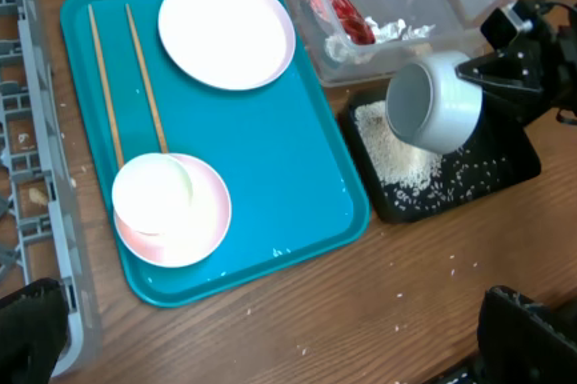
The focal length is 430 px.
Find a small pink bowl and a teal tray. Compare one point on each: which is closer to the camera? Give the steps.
Small pink bowl: at (171, 250), depth ≈ 43.8 cm
Teal tray: at (263, 134), depth ≈ 56.3 cm
Comparison: 43.8 < 56.3
Closer: small pink bowl
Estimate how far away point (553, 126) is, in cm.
72.4
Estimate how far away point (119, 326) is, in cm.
44.3
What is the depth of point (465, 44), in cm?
64.7
